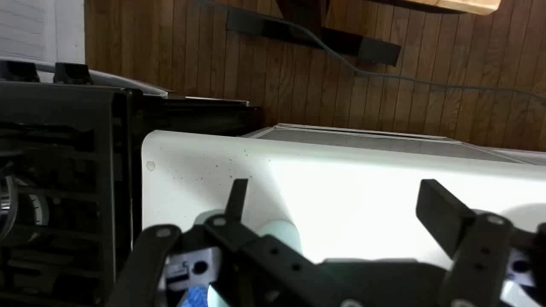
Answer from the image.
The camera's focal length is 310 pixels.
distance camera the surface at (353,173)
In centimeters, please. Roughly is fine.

That's 35 cm.

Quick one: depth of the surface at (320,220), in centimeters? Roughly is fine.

About 37 cm.

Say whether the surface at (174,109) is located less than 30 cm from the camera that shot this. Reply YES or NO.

NO

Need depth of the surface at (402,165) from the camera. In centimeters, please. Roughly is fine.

Its depth is about 34 cm.

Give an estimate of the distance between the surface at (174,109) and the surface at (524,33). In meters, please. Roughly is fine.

About 1.26 m, straight-line.

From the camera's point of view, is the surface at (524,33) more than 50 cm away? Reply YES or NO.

YES

